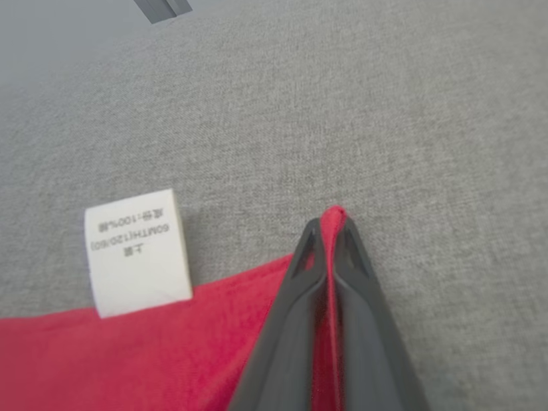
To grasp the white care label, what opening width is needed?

~2.8 cm

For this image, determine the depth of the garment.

~8.6 cm

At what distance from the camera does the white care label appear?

~9.6 cm

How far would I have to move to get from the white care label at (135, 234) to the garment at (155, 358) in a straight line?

~3.5 cm

